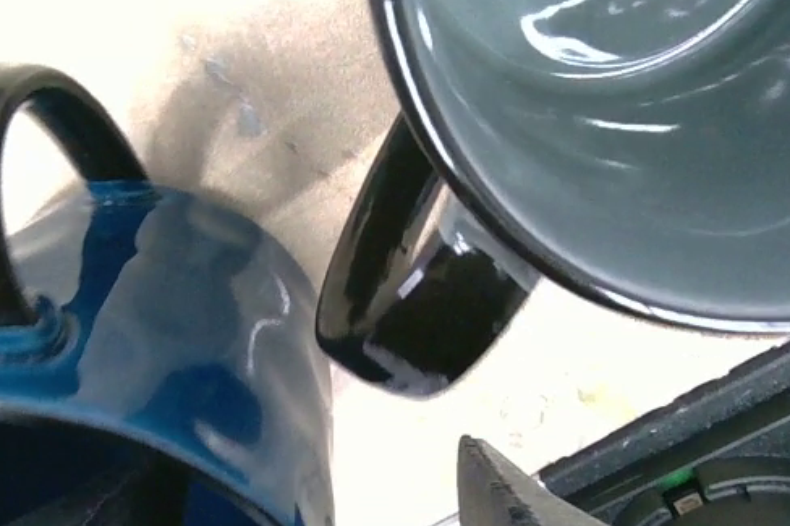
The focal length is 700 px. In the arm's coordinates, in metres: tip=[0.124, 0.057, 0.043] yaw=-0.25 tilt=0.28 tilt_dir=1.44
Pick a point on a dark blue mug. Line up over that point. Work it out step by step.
Dark blue mug: at (109, 347)
Where the gripper would land: (323, 452)
Gap right in the image ≈ -0.026 m
Gap up in the image ≈ 0.047 m
Image right, in the arm's axes = (cos(yaw), sin(yaw)) = (cos(-0.25), sin(-0.25)) = (0.969, -0.247)
Image up, in the arm's axes = (-sin(yaw), cos(yaw)) = (0.247, 0.969)
Move = gap right · image right + gap up · image up = -0.026 · (0.969, -0.247) + 0.047 · (0.247, 0.969) = (-0.014, 0.052) m
Goal = tip + move = (0.124, 0.057) + (-0.014, 0.052) = (0.110, 0.109) m
Distance to move = √((-0.014)² + 0.052²) = 0.054 m
Lined up before the move (within 0.02 m)? 0.054 ≥ 0.02, so no
